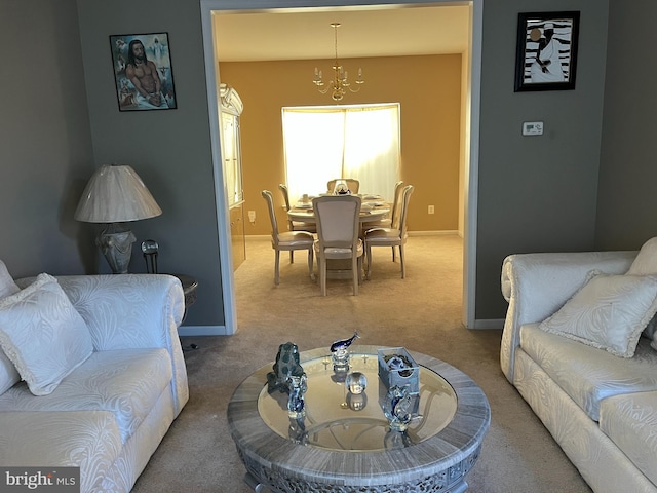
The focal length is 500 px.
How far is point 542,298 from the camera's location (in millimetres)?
2473

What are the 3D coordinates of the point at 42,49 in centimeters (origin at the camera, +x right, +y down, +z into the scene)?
(-163, -112, 285)

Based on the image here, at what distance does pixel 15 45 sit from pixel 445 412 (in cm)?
276

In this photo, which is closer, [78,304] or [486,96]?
[78,304]

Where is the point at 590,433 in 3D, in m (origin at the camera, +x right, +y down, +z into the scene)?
(0.96, 0.69, 1.83)

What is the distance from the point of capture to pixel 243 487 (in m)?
1.93

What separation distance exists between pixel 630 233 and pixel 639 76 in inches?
35.5

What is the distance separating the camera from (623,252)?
254 cm

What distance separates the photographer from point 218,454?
2164 mm

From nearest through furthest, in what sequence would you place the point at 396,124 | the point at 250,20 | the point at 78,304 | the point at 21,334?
1. the point at 21,334
2. the point at 78,304
3. the point at 250,20
4. the point at 396,124

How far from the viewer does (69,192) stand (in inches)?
122

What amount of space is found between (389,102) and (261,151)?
1.92 metres

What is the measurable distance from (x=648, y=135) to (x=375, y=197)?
328cm

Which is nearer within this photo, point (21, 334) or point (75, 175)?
point (21, 334)

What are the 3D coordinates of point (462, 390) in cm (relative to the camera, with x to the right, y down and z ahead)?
(48, 52, 178)

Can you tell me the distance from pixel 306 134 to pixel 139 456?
579 centimetres

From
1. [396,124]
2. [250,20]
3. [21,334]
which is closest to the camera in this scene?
[21,334]

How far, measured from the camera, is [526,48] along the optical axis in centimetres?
319

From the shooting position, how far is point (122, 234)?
297 cm

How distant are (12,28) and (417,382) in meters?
2.68

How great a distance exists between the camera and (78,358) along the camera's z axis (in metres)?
2.07

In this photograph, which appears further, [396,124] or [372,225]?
[396,124]

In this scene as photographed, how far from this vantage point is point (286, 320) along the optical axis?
3.84m
